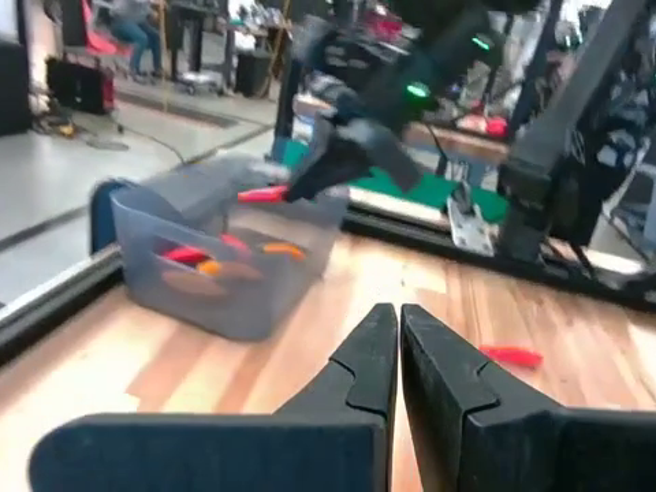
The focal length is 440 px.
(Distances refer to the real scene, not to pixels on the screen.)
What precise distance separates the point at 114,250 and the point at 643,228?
2.65m

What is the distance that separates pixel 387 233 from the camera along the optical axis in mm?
548

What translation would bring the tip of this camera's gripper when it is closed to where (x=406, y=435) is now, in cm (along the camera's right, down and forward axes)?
(3.3, 10.2, 17.2)

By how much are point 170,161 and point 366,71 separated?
127.78 inches

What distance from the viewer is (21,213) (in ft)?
7.34

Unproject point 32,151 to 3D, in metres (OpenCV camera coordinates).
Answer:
(-1.912, -0.616, 3.000)

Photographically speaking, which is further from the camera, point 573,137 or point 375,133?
point 573,137

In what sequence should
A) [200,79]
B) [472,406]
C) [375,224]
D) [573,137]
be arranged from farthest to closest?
[200,79] → [375,224] → [573,137] → [472,406]

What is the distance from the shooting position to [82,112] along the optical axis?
3.79 meters

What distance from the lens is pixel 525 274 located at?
0.52 metres

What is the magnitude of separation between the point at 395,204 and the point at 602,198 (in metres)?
0.28

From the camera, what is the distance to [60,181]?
267.4 cm

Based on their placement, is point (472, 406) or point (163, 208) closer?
point (472, 406)

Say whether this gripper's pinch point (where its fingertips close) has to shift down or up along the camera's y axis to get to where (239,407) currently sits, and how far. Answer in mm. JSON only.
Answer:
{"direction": "down", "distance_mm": 81}

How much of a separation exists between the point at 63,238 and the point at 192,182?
1969 millimetres

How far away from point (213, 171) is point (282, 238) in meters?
0.10

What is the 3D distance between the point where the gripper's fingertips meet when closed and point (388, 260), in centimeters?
40.3

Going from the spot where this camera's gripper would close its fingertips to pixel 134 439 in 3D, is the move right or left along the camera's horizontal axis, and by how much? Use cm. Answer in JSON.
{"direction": "left", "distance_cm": 3.4}

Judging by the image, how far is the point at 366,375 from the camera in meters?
0.07

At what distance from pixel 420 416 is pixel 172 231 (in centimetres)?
26.5

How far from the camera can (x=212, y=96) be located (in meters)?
5.38

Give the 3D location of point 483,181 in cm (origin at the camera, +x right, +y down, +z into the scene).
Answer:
(54.8, -22.9, 152.6)

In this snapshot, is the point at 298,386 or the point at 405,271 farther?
the point at 405,271

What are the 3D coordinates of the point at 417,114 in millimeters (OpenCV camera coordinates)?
(70, -102, 340)

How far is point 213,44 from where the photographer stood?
17.112 feet

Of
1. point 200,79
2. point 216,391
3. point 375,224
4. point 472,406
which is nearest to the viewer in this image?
point 472,406

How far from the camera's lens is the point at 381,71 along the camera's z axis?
0.33 m
